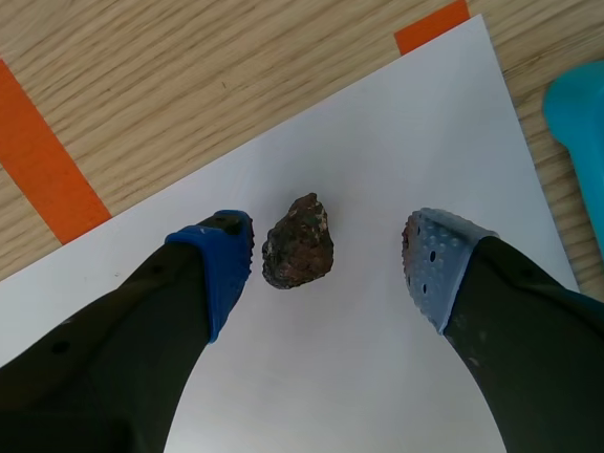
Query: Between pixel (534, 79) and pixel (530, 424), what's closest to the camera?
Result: pixel (530, 424)
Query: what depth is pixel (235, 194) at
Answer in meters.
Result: 0.123 meters
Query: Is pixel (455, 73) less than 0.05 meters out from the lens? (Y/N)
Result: N
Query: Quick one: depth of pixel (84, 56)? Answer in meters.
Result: 0.111 meters
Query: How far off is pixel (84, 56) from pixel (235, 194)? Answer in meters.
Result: 0.056 meters
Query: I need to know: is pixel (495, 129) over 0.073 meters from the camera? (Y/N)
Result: Y
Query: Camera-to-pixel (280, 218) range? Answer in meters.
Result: 0.126 meters
